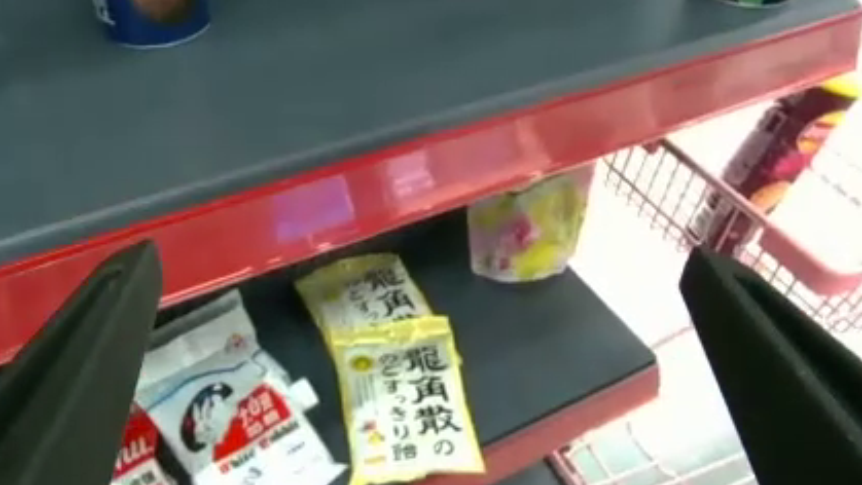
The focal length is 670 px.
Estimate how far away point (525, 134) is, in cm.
36.3
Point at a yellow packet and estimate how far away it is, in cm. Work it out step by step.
Location: (410, 430)
Edge pixels: (343, 412), (463, 392)
Size in pixels = √((463 − 343)² + (412 − 392)²) = 122 px
Actual size ≈ 12.6 cm
Depth = focal length × actual size / size in pixels = 670 × 12.6 / 122 = 69.2 cm
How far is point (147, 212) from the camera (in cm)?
30.1
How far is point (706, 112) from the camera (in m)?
0.412
